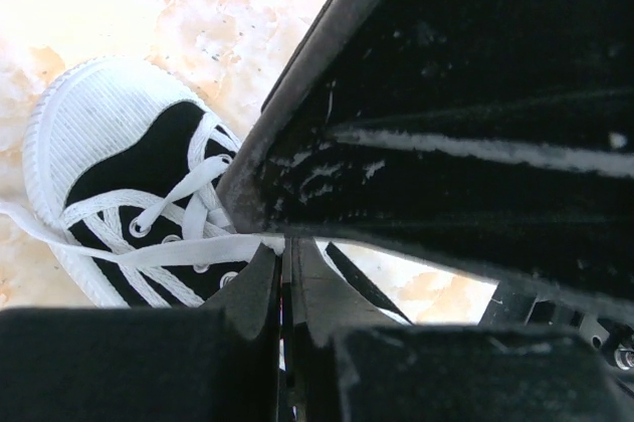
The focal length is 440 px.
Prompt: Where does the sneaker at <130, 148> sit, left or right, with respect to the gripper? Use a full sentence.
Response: Relative to the gripper, the sneaker at <130, 148> is on the left.

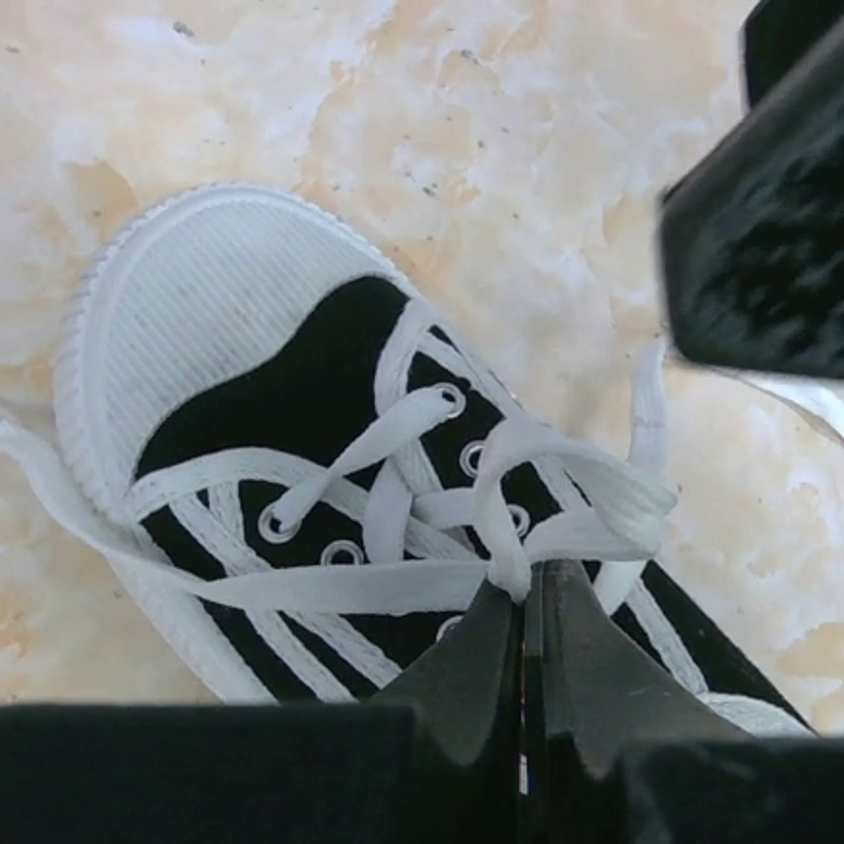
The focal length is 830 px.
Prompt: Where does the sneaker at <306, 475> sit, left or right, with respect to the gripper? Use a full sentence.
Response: Relative to the gripper, the sneaker at <306, 475> is on the left.

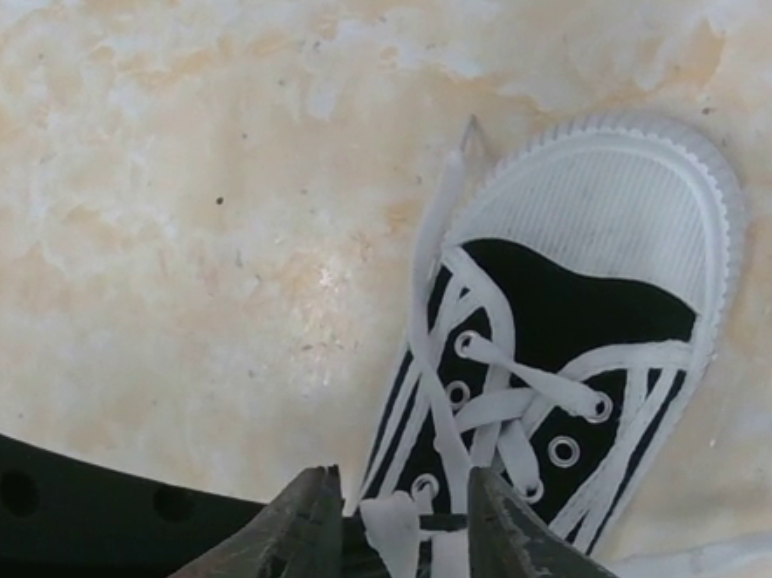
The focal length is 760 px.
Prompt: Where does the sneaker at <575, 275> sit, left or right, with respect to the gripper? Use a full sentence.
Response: Relative to the gripper, the sneaker at <575, 275> is on the right.

